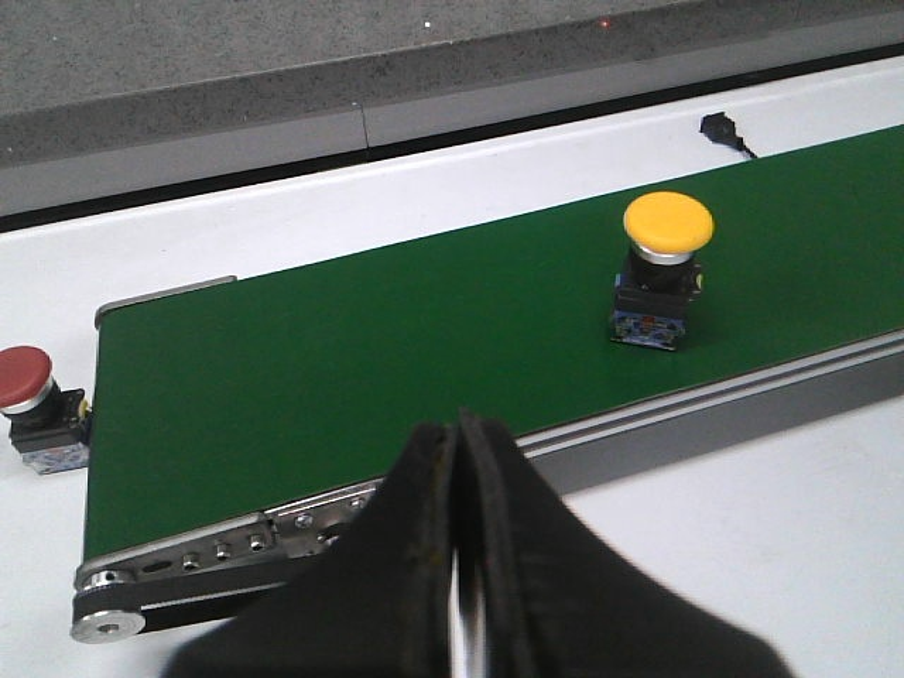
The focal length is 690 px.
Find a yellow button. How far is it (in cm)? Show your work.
Location: (667, 222)
Edge pixels: (625, 222), (712, 222)
Span in the image = 712 − 625 = 87 px
True span ≈ 3.7 cm
Distance = focal length × true span ÷ span in the image = 690 × 3.7 ÷ 87 = 29.3 cm
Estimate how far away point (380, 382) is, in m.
0.353
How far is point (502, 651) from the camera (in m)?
0.061
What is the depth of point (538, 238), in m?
0.420
